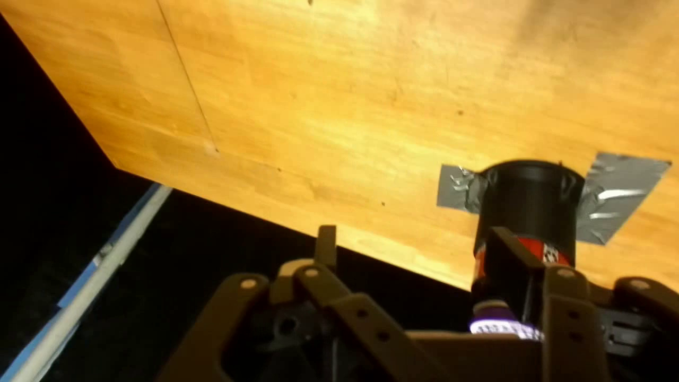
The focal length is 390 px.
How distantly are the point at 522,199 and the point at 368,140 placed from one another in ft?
0.490

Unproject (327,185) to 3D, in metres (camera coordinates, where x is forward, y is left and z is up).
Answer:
(0.477, 0.017, 0.009)

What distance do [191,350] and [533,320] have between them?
0.107 metres

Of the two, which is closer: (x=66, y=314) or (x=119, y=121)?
(x=119, y=121)

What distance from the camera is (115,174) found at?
0.735 metres

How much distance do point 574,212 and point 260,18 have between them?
0.313m

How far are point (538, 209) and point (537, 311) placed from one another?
217 mm

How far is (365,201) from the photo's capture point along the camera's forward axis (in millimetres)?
476

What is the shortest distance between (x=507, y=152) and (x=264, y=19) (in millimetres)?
231

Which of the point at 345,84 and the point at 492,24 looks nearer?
the point at 492,24

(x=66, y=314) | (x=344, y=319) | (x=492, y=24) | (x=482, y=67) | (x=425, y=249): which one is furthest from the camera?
(x=66, y=314)

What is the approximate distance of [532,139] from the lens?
0.317 metres

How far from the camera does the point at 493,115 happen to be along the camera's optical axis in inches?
12.26

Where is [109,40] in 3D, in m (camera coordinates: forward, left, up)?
(0.404, 0.241, 0.159)

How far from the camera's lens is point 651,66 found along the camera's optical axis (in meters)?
0.242

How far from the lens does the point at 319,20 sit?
0.972 ft

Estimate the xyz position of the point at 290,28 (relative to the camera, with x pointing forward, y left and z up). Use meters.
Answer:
(0.311, 0.040, 0.131)

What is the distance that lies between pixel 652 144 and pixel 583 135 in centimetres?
4.5

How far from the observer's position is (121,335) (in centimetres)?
75.6

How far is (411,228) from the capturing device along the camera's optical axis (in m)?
0.488

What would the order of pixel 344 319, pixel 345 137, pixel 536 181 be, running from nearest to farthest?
pixel 344 319, pixel 536 181, pixel 345 137

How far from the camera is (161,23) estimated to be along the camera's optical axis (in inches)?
14.07

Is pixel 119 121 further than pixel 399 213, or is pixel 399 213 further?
pixel 119 121
